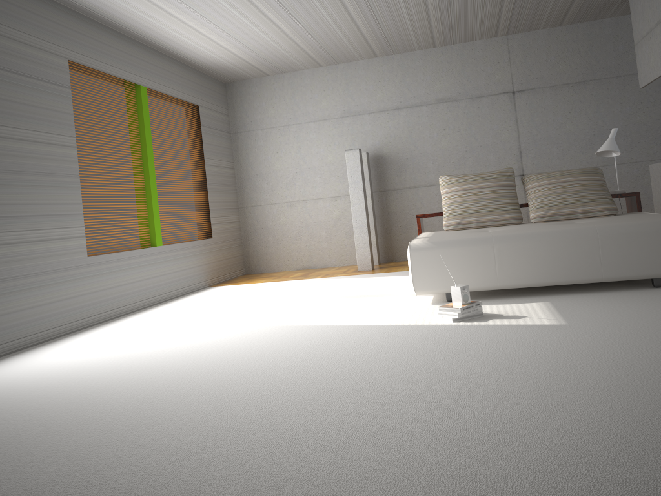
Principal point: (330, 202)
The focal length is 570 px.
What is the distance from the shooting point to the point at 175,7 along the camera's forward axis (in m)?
5.96

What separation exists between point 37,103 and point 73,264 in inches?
59.0

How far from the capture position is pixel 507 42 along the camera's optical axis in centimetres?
832

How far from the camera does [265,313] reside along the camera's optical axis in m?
5.13

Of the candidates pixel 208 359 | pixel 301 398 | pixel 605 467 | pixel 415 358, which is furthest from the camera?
pixel 208 359

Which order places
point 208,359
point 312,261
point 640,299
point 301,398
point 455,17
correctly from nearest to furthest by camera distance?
point 301,398 → point 208,359 → point 640,299 → point 455,17 → point 312,261

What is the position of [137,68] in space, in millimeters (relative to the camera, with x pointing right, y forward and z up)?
(-2290, 6782, 1586)

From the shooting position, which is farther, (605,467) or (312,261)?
(312,261)

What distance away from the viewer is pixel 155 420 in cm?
253

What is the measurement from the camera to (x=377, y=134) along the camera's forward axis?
8.78 meters

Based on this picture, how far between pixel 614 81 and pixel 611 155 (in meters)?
2.45

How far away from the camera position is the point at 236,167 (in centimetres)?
931

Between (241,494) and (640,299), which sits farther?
(640,299)

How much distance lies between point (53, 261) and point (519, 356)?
406 cm

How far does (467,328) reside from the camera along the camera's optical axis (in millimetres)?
3667

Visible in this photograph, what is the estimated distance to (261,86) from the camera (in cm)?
921

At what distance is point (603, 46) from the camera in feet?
26.3

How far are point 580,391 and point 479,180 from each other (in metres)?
3.85

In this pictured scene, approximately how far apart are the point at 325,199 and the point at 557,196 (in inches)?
161

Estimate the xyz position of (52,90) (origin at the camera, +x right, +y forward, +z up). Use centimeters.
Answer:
(-258, 530, 104)

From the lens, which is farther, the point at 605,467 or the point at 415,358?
the point at 415,358

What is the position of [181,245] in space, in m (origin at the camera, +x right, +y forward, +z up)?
(-1.91, 7.34, -0.55)

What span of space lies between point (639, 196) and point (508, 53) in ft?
11.1
